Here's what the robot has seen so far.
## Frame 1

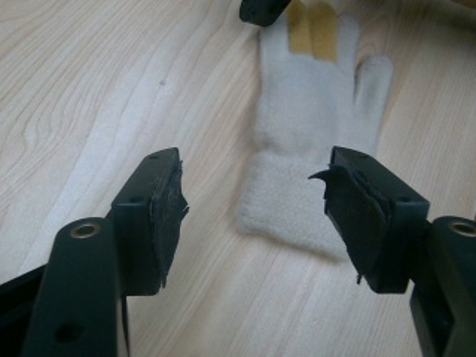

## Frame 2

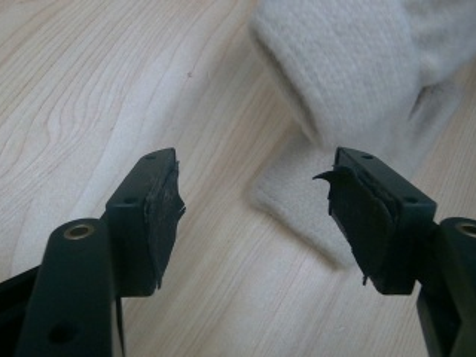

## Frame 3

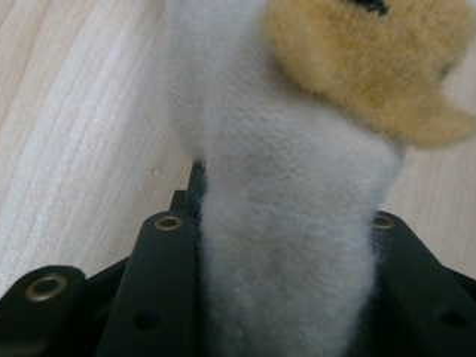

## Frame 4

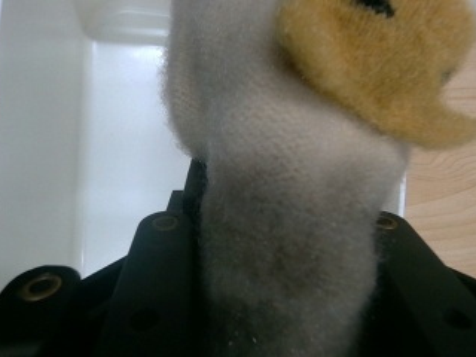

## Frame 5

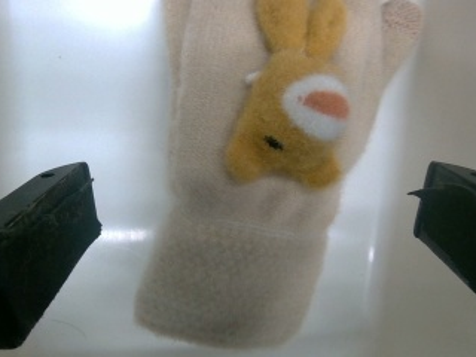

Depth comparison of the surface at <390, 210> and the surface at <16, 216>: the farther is the surface at <390, 210>.
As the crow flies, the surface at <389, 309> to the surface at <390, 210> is 6 centimeters.
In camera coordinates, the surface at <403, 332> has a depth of 19 centimeters.
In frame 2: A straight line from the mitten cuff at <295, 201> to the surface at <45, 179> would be 14 centimeters long.
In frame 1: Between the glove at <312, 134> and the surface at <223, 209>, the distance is 7 centimeters.
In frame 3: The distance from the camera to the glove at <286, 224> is 6 centimeters.
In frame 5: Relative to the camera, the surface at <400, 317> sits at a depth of 19 centimeters.
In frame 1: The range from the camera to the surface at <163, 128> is 21 centimeters.
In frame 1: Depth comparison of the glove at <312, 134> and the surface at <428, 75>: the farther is the surface at <428, 75>.
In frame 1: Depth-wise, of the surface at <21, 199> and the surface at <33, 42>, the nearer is the surface at <21, 199>.
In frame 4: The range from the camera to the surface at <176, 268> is 6 centimeters.
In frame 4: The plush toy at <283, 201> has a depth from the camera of 6 centimeters.
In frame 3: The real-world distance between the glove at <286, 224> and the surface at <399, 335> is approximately 3 centimeters.
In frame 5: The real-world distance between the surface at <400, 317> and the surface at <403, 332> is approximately 1 centimeter.
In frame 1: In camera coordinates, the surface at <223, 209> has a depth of 20 centimeters.
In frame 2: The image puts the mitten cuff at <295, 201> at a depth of 18 centimeters.
